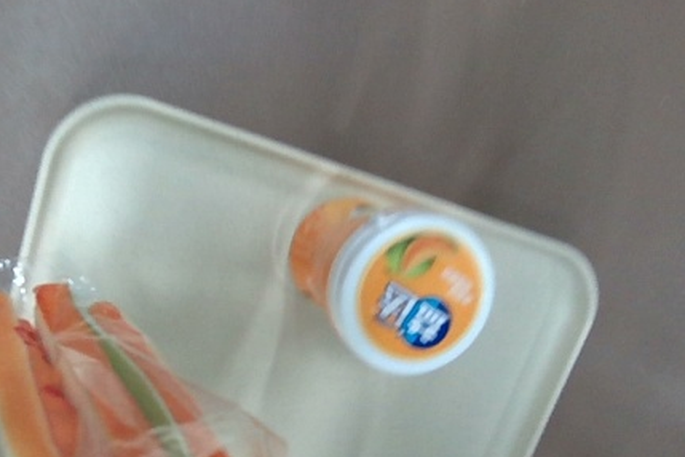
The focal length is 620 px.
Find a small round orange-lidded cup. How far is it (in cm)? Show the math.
Pixel: (401, 280)
Endpoints: (373, 366), (403, 209)
Apparent span = √((403 - 373)² + (366 - 209)²) = 160 px
Real span ≈ 5.2 cm
Depth = focal length · real span / apparent span = 620 · 5.2 / 160 = 20.1 cm
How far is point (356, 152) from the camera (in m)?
0.271
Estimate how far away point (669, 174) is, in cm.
30.4
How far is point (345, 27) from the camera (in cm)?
25.5
